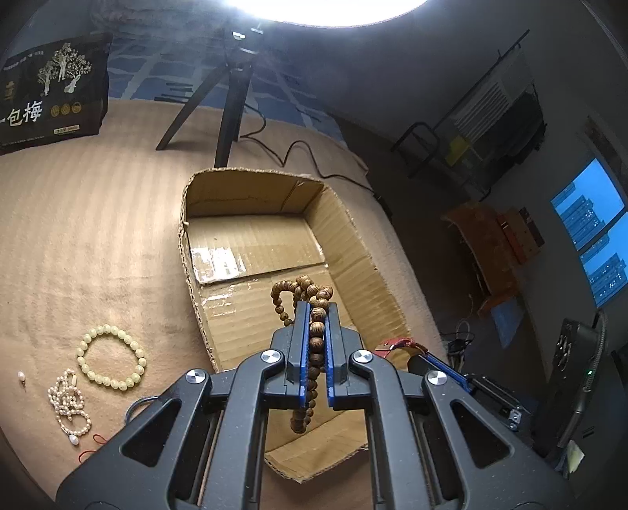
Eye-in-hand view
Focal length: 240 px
### Tell me the distance from the camera to the point at (415,77). Answer in centimetres.
Roughly 134.8cm from the viewpoint.

### How far is the open cardboard box at (345,235) from me, looking through this camera in centimetres?
I'd say 27.5cm.

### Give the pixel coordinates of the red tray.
There isn't a red tray in this view.

